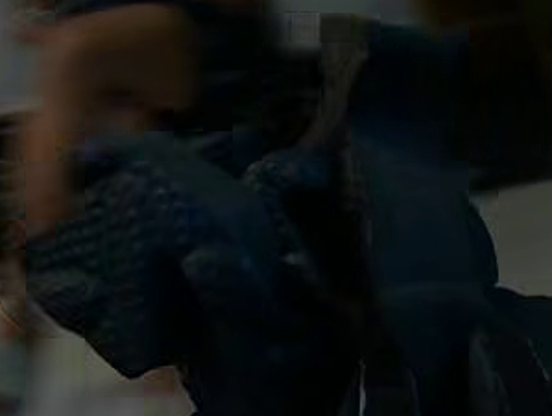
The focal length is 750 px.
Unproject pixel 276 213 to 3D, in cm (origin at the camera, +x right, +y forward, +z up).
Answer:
(0.0, 11.7, -0.1)

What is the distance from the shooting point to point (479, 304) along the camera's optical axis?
10.9 cm

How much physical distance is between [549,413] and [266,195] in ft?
0.18

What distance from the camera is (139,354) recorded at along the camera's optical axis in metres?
0.12

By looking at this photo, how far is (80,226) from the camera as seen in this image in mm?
133

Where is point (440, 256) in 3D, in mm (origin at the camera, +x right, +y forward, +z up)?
(26, 117, -8)

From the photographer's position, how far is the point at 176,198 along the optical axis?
11.5 cm

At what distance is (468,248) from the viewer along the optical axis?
121 millimetres

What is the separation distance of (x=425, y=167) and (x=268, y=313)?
46 millimetres

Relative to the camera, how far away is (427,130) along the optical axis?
0.15 metres

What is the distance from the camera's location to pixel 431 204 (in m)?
0.13

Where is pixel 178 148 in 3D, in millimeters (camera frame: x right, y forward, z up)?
(-16, 130, 10)

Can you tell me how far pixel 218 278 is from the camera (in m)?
0.11

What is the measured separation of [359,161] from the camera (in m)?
0.13

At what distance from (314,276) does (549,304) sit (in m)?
0.05
